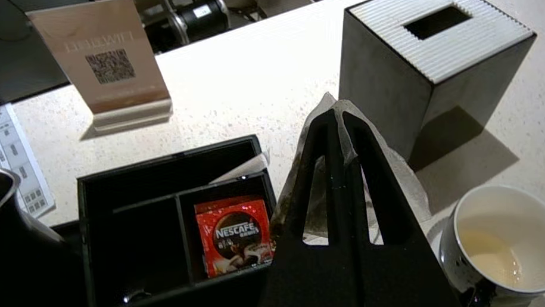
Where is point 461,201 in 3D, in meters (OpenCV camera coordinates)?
(0.155, 0.039, 0.307)

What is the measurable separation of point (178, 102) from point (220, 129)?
77 millimetres

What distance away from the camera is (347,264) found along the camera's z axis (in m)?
0.08

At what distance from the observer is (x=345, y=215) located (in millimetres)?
89

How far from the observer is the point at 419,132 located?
0.36 m

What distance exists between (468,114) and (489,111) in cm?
4.3

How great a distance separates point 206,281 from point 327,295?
0.27m

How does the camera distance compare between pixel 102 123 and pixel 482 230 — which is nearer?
pixel 482 230

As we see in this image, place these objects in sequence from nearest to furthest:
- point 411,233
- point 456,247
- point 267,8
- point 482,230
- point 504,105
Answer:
point 411,233, point 456,247, point 482,230, point 504,105, point 267,8

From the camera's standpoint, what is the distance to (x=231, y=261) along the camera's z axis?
1.191ft

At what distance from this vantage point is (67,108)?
535 millimetres

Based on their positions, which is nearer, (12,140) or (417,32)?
(417,32)

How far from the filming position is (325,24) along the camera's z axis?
0.61 metres

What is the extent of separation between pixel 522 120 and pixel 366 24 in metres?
0.26

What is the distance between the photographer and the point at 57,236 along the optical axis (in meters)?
0.34

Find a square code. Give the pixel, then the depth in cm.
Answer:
(102,60), 46.1 cm

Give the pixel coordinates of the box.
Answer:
[162, 223]

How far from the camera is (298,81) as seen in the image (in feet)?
1.77

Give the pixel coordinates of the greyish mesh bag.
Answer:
(403, 179)

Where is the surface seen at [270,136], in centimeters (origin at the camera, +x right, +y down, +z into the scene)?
(-0.1, -2.2, 48.9)
